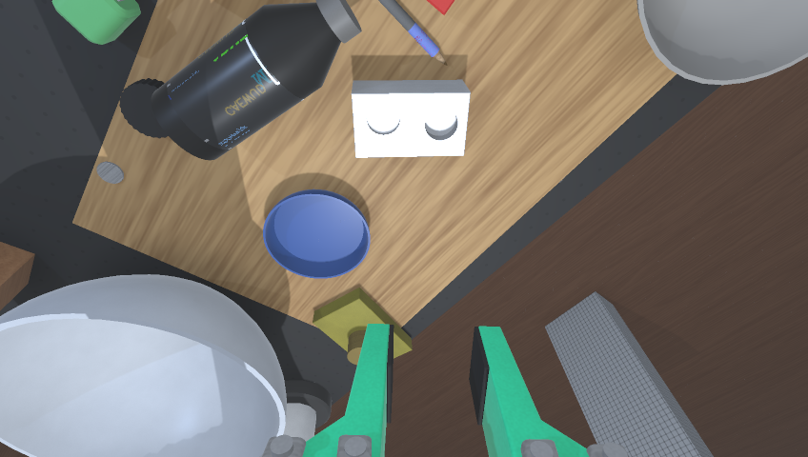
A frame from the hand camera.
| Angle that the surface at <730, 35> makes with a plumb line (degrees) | 53° |
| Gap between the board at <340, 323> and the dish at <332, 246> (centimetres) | 3.8 centimeters |
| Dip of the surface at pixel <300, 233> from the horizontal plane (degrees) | 0° |
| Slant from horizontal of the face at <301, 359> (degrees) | 0° |
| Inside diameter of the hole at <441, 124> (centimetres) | 2.4 centimeters |
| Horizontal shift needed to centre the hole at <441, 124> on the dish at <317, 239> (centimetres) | 15.0 centimeters |
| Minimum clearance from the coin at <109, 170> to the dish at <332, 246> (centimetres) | 11.9 centimeters |
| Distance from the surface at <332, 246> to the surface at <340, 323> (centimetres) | 9.5 centimeters |
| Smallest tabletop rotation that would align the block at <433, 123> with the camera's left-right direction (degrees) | 0° |
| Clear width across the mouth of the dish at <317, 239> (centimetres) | 9.0 centimeters |
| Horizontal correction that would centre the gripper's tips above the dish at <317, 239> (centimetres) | 13.0 centimeters |
